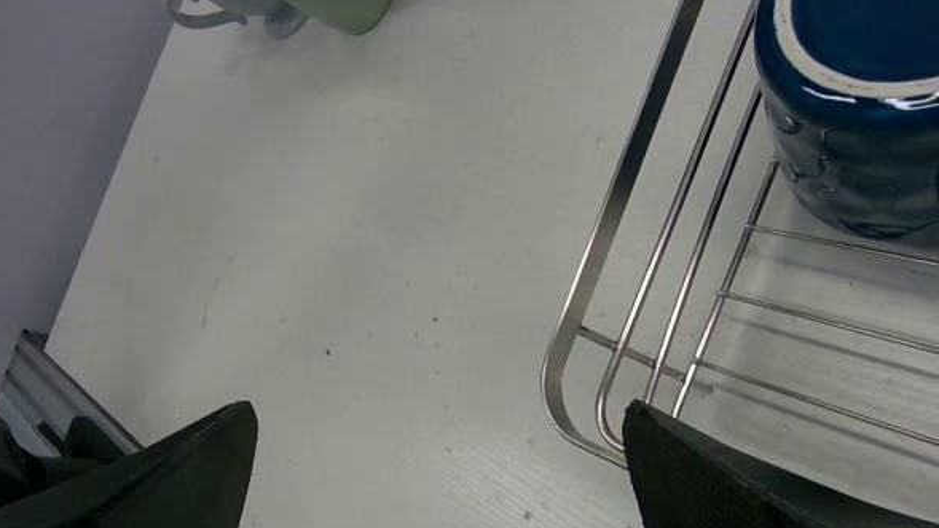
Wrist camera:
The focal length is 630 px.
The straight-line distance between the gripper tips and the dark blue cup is 15.5 cm.
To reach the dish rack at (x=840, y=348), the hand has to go right.
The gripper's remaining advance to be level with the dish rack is 7.0 cm.
